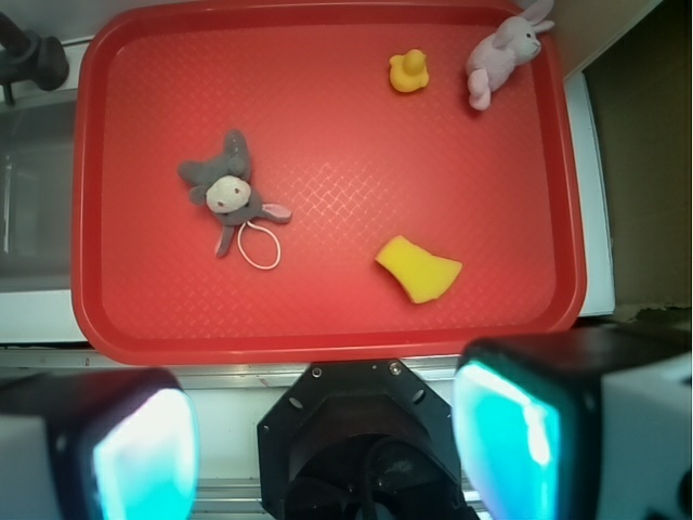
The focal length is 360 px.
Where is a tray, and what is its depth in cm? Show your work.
Location: (314, 163)
Endpoints: (74, 184), (575, 177)
Size in the image = √((575 - 74)² + (184 - 177)²) = 501 px
Actual size ≈ 40.0 cm
Depth = focal length × actual size / size in the image = 360 × 40.0 / 501 = 28.7 cm
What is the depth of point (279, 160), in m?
0.29
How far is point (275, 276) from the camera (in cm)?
28.0
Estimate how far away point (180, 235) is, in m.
0.28
